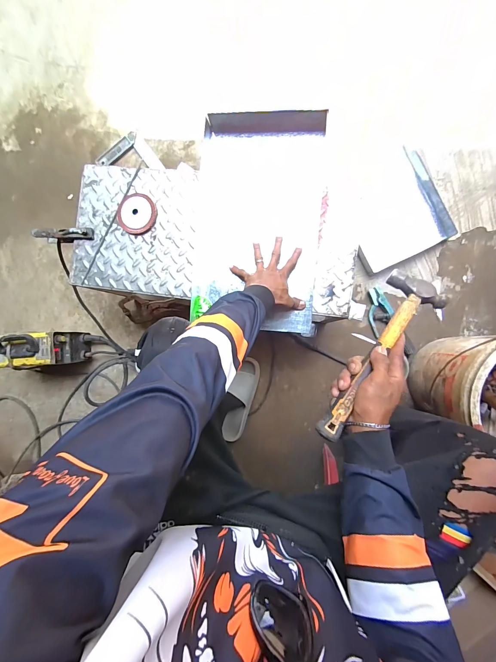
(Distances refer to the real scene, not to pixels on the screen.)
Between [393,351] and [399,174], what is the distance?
29.67 inches

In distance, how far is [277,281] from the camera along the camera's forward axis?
20.42 inches

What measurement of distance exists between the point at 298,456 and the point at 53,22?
184.8 cm

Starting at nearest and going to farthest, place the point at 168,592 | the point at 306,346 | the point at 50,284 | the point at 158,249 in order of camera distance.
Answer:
1. the point at 168,592
2. the point at 158,249
3. the point at 306,346
4. the point at 50,284

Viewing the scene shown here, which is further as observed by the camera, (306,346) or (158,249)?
(306,346)

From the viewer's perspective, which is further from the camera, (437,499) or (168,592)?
(437,499)

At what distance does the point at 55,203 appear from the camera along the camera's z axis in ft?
3.381

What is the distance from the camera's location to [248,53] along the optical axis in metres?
0.929

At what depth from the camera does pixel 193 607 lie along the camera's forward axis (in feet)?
0.616

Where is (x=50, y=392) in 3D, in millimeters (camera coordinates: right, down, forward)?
(-726, 226, 995)

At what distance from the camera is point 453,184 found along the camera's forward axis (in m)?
0.830

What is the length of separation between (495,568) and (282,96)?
1.451 m

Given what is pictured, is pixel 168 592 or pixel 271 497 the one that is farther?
pixel 271 497

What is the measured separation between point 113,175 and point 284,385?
0.753 meters

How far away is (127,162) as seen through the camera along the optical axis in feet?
3.216

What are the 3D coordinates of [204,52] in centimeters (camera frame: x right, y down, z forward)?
(-15.2, -96.7, 94.0)

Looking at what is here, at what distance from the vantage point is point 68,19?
1019 millimetres

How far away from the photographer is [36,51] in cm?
103.9

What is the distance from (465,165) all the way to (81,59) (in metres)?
1.390

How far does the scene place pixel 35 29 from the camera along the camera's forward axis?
1067mm

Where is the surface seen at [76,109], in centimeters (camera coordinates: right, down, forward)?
(-63.7, -81.8, 100.1)

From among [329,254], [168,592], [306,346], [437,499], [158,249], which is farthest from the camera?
[306,346]

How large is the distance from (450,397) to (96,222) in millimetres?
923
